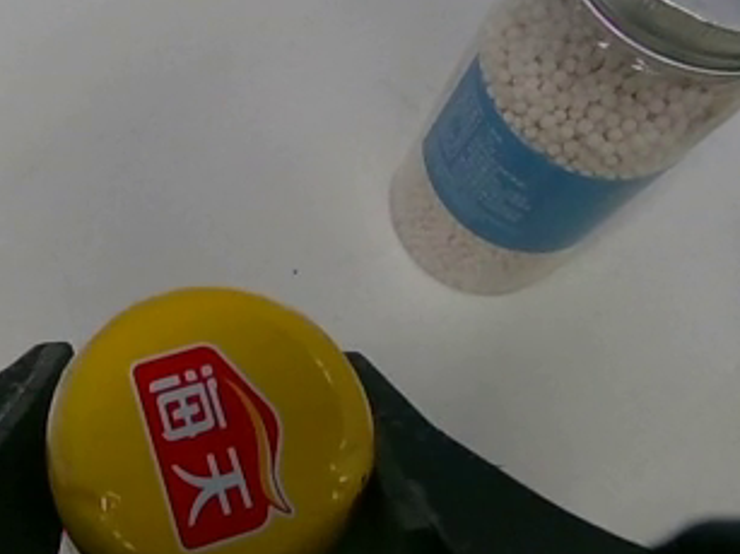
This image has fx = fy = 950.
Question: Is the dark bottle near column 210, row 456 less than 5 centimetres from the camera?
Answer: nope

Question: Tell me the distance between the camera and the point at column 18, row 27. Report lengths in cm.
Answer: Maybe 30.4 centimetres.

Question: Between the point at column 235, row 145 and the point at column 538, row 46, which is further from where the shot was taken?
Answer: Farther: the point at column 235, row 145

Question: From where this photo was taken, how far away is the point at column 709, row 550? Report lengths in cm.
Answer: 3.7 centimetres from the camera.

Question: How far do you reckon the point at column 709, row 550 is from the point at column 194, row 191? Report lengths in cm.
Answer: 27.3 centimetres

